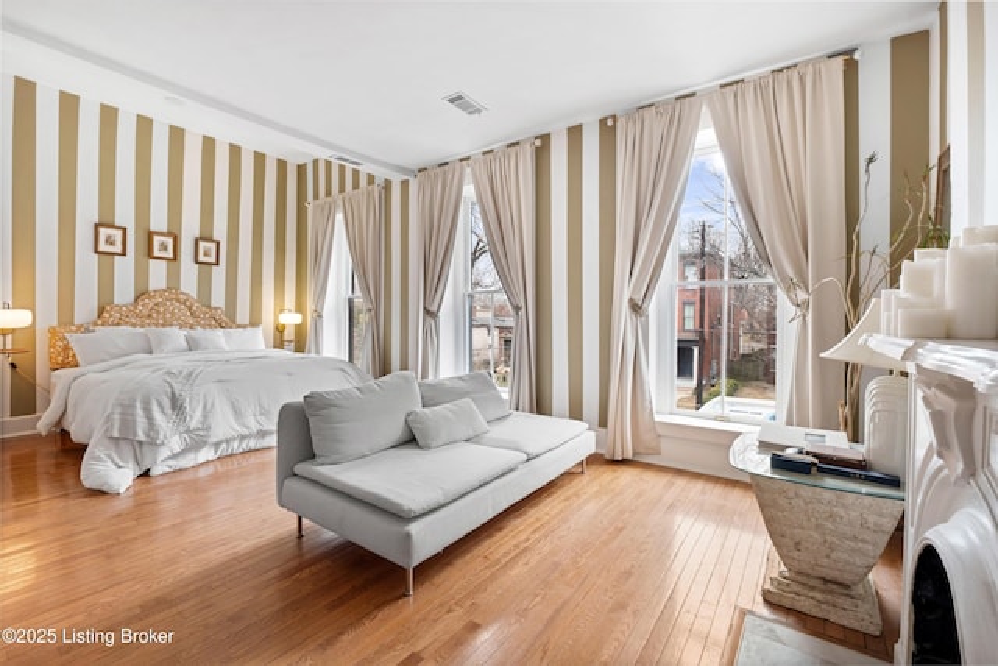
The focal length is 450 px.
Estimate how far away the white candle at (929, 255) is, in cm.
133.3
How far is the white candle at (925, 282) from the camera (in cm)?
121.1
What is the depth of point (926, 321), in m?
1.05
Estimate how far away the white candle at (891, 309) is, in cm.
137.2
